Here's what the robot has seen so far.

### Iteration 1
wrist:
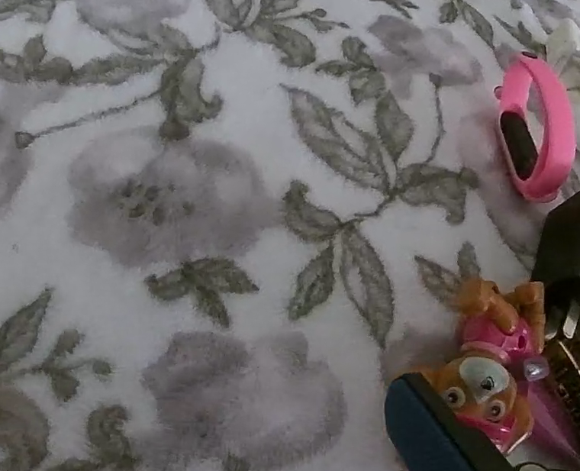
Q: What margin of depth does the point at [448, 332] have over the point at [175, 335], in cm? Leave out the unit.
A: 2.6
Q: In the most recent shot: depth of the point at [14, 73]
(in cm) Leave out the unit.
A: 17.2
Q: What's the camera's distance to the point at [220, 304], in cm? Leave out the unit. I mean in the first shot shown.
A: 15.7

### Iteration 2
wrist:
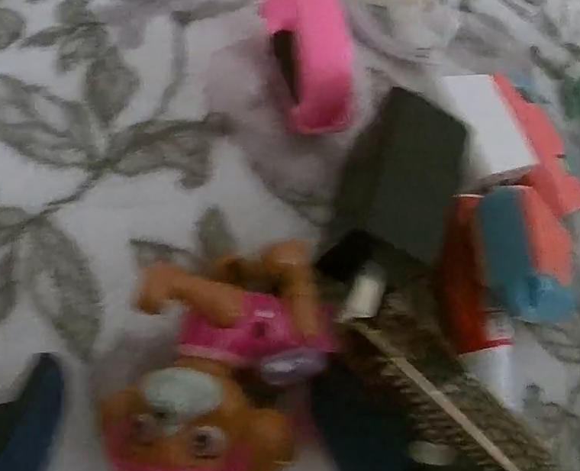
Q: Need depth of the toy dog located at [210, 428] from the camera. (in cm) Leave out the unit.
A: 9.7
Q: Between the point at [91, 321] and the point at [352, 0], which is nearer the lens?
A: point at [91, 321]
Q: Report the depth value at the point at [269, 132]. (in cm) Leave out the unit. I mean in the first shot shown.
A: 18.8
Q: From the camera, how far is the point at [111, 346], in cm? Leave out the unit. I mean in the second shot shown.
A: 12.3
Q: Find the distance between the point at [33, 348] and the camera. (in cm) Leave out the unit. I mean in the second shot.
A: 11.6
